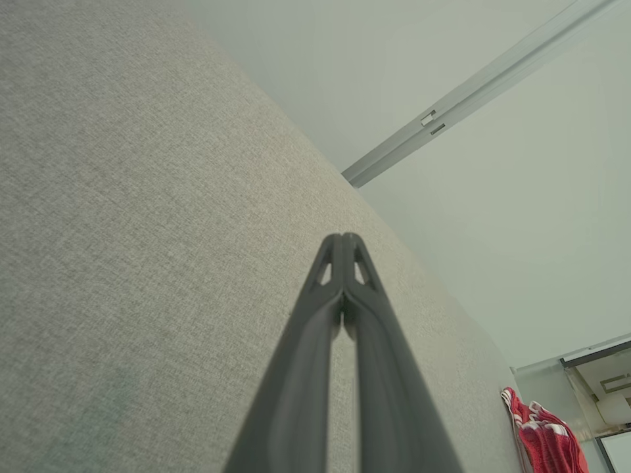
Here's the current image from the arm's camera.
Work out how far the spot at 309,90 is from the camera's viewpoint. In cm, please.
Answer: 68.7
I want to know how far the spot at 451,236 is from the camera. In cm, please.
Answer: 87.5
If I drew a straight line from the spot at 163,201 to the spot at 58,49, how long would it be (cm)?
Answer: 12.1
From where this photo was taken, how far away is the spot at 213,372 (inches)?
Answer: 7.2
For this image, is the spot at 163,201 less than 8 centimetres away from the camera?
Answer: No
